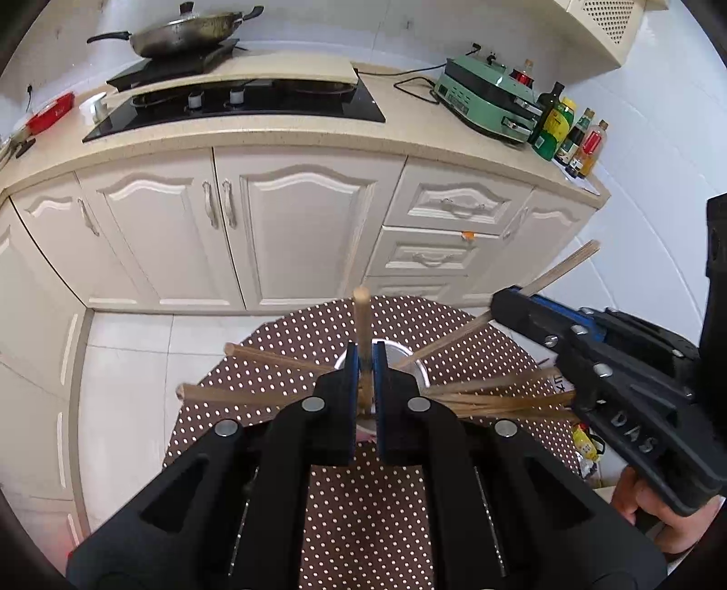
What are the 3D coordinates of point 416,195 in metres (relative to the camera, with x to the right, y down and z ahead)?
(0.124, -0.204, 0.648)

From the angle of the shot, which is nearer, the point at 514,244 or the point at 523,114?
the point at 523,114

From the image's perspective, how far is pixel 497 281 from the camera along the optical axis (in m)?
1.074

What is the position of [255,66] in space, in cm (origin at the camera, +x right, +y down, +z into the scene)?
(-25.7, -50.1, 47.4)

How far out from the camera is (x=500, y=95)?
555mm

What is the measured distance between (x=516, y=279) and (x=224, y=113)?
3.934ft

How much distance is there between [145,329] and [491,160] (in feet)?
4.363

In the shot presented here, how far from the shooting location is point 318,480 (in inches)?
9.17

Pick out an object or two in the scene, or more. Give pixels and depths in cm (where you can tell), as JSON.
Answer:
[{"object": "green appliance", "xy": [485, 100], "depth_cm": 58.3}, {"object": "wok", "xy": [181, 31]}, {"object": "black hob", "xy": [254, 104], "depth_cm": 48.2}, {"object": "brown dotted cloth", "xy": [364, 499], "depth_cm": 22.8}, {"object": "wooden chopstick", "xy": [362, 318], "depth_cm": 11.7}, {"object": "metal cup", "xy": [406, 352], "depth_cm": 23.0}]

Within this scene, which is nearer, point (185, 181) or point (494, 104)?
point (185, 181)

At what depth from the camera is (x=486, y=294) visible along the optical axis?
45.84 inches

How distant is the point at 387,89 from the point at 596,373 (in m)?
0.887

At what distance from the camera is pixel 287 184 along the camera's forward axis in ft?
1.838

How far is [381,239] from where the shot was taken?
30.03 inches

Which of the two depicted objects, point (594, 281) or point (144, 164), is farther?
point (594, 281)

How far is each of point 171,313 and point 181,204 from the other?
2.082 feet

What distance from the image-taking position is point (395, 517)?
0.219m

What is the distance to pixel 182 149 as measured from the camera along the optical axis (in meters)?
0.419
